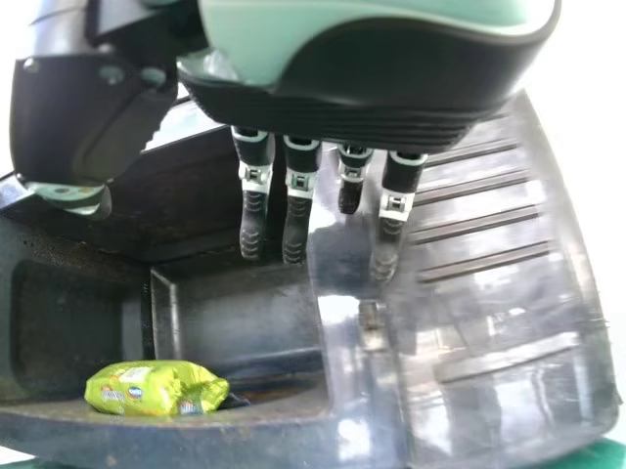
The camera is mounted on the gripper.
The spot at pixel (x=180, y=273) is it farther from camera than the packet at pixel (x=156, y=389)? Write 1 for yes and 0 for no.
1
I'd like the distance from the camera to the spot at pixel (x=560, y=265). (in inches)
5.7 in
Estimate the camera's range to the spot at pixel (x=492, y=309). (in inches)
5.7 in
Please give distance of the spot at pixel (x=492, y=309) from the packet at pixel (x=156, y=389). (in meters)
0.242 m
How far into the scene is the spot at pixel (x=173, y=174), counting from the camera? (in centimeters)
28.3 cm
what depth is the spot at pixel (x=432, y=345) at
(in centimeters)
14.7 cm
